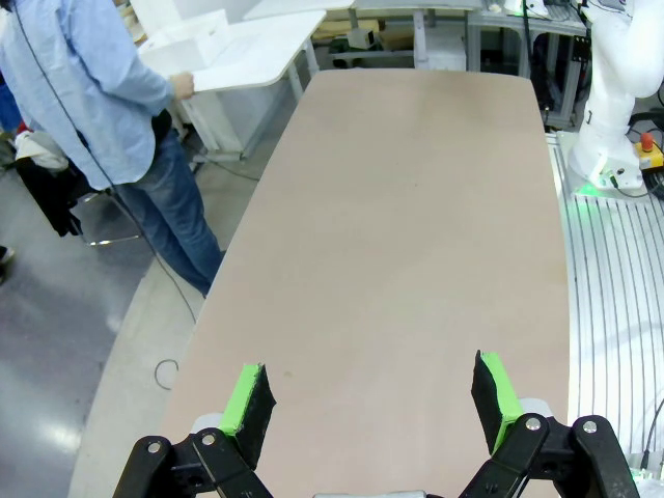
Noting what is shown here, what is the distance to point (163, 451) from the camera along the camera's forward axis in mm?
83

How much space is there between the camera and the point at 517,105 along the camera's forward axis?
78.2cm

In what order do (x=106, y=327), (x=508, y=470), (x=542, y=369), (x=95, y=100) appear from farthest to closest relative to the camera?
(x=106, y=327)
(x=95, y=100)
(x=542, y=369)
(x=508, y=470)

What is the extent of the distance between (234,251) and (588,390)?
71.4cm

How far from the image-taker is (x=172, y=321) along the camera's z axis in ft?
5.752

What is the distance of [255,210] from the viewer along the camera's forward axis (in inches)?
29.14

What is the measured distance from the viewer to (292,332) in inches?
22.68

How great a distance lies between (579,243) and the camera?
708 mm

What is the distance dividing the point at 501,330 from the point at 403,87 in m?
0.667

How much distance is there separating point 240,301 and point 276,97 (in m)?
2.338

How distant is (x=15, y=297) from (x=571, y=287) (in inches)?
128.89

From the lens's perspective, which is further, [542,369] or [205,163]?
[205,163]

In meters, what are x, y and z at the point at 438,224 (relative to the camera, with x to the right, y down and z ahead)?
(0.183, -0.053, 0.636)

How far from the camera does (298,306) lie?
1.968 ft

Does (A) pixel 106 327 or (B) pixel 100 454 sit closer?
(B) pixel 100 454

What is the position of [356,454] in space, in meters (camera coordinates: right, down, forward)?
(0.031, 0.266, 0.453)

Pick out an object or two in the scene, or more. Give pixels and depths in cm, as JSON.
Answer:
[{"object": "bare tan table", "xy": [415, 208], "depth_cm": 66.7}]

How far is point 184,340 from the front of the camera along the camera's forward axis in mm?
1673
